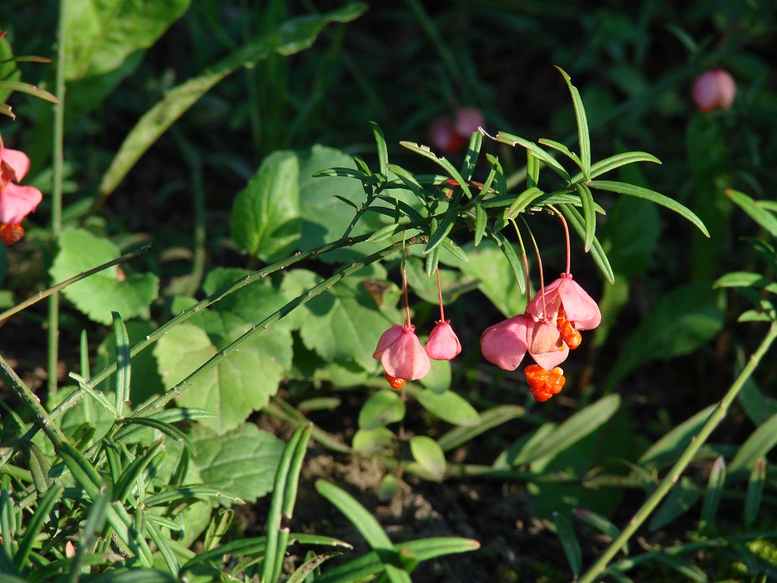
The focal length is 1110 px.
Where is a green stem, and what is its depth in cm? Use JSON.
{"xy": [270, 322], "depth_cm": 24.3}
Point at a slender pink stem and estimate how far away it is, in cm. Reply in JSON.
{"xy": [540, 272], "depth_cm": 23.8}
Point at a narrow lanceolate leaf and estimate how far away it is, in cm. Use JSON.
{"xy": [650, 197], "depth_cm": 22.9}
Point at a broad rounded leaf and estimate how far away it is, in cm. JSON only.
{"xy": [102, 282], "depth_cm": 30.6}
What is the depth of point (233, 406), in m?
0.289
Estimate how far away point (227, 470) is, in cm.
29.4
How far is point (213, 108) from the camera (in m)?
0.429
